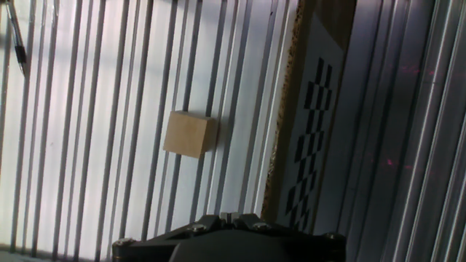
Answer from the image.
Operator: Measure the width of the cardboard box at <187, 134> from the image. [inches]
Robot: 2.4 inches
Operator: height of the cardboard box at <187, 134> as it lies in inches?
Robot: 2.4 inches
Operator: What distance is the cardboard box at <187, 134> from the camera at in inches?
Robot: 19.4 inches
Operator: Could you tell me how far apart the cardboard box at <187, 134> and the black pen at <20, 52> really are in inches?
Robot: 13.0 inches
